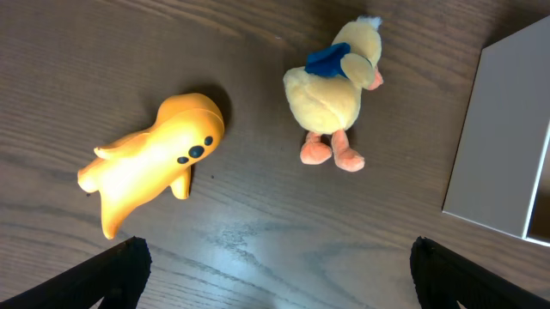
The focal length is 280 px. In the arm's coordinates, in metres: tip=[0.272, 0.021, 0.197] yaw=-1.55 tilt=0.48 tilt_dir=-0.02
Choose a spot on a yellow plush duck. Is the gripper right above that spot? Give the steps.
Yellow plush duck: pixel (325, 84)
Where the gripper would land: (270, 190)
Gap right in the picture ≈ 0.045 m
Gap up in the picture ≈ 0.099 m
Picture right, in the arm's axes = (cos(yaw), sin(yaw)) = (cos(-1.55), sin(-1.55)) = (0.021, -1.000)
Picture up, in the arm's axes = (-sin(yaw), cos(yaw)) = (1.000, 0.021)
Move = gap right · picture right + gap up · picture up = 0.045 · (0.021, -1.000) + 0.099 · (1.000, 0.021) = (0.100, -0.043) m
New position = tip + move = (0.272, 0.021) + (0.100, -0.043) = (0.372, -0.022) m
Distance to move = √(0.100² + (-0.043)²) = 0.109 m
Lined up (within 0.02 m)? 0.109 ≥ 0.02, so no
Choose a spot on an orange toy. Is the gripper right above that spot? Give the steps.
Orange toy: pixel (142, 164)
Where the gripper would land: (270, 190)
Gap right in the picture ≈ -0.111 m
Gap up in the picture ≈ 0.027 m
Picture right, in the arm's axes = (cos(yaw), sin(yaw)) = (cos(-1.55), sin(-1.55)) = (0.021, -1.000)
Picture up, in the arm's axes = (-sin(yaw), cos(yaw)) = (1.000, 0.021)
Move = gap right · picture right + gap up · picture up = -0.111 · (0.021, -1.000) + 0.027 · (1.000, 0.021) = (0.025, 0.112) m
New position = tip + move = (0.272, 0.021) + (0.025, 0.112) = (0.297, 0.133) m
Distance to move = √(0.025² + 0.112²) = 0.115 m
Lined up (within 0.02 m)? 0.115 ≥ 0.02, so no
